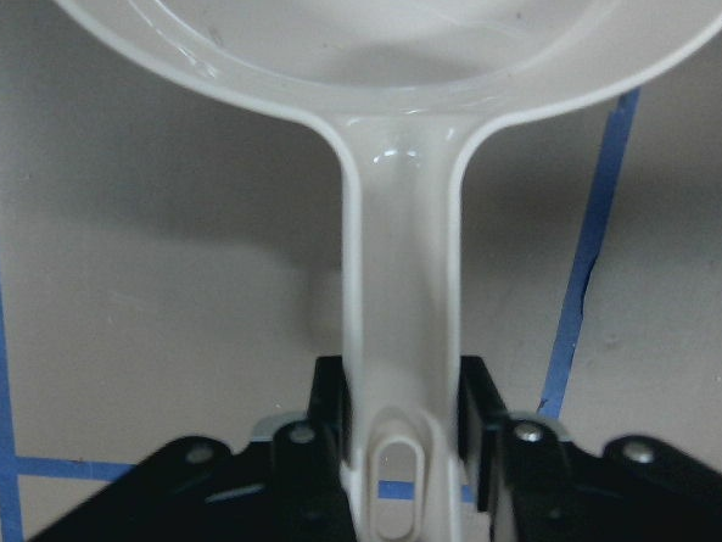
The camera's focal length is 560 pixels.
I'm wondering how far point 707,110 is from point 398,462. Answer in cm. 18.2 centimetres or so.
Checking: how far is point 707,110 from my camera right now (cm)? I'd estimate 22.3 centimetres.
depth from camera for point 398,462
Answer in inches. 7.2 inches or so.
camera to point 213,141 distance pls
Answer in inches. Point 213,141 sits about 8.4 inches away.
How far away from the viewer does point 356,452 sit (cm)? Point 356,452 sits about 14.4 centimetres away.
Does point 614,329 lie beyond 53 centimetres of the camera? no
